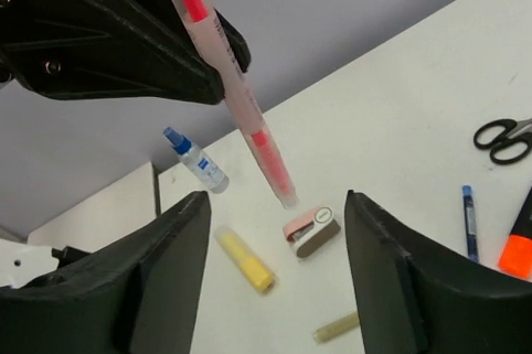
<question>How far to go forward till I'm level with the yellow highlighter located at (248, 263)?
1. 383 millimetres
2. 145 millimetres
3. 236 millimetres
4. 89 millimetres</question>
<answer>2.</answer>
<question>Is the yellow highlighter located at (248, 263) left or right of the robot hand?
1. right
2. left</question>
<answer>2.</answer>
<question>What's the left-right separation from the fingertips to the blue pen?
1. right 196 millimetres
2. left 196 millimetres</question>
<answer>1.</answer>
